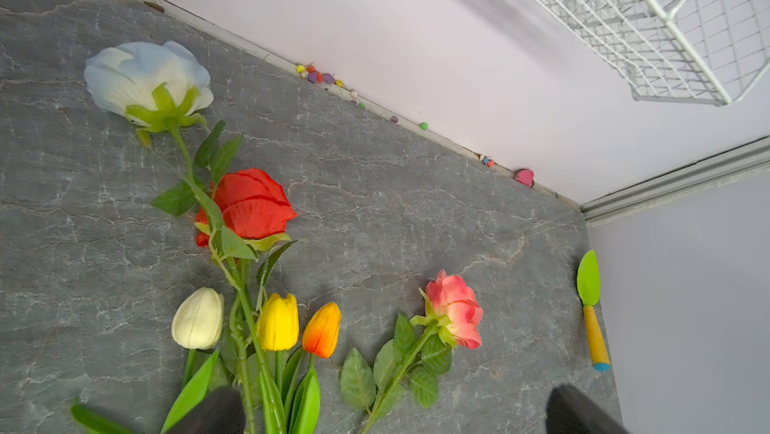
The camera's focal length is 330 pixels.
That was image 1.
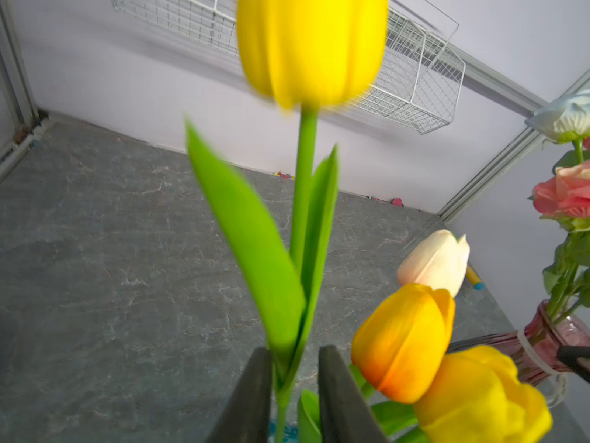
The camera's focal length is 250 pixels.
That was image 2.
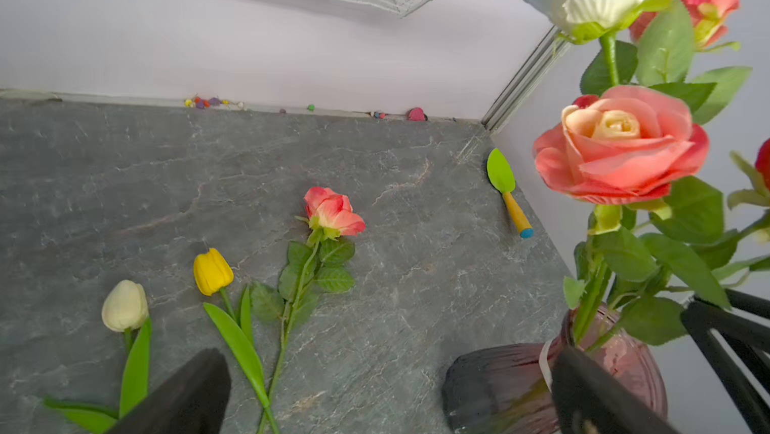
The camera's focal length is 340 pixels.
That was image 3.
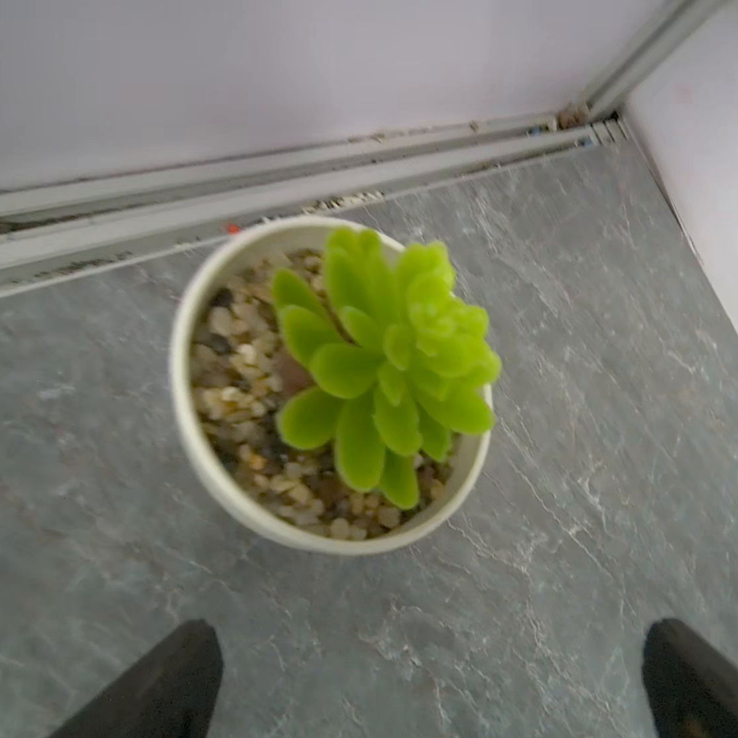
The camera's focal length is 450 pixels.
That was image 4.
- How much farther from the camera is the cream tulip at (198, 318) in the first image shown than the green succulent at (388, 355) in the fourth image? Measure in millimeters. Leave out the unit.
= 155
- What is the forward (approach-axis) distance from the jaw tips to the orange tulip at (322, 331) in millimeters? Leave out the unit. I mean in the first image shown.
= 163
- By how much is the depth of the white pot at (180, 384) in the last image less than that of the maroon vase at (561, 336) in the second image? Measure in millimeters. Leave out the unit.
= 216
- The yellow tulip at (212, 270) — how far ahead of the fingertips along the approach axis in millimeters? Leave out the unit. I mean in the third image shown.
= 223
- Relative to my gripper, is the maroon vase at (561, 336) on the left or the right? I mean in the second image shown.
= right
